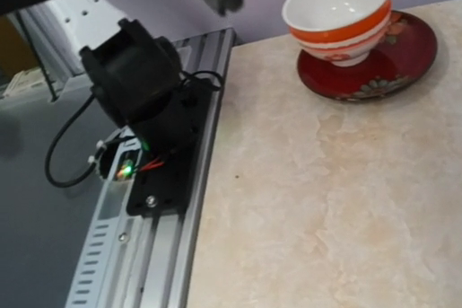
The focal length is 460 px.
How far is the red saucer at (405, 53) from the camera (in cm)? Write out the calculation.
True span ≈ 15.3 cm
Opposite edges: (310, 89), (435, 34)
Apparent span = √((435 − 310)² + (89 − 34)²) = 137 px
Depth = focal length × true span / apparent span = 460 × 15.3 / 137 = 51.4 cm
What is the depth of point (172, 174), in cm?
47.5
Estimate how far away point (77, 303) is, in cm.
40.7
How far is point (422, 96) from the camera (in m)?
0.46
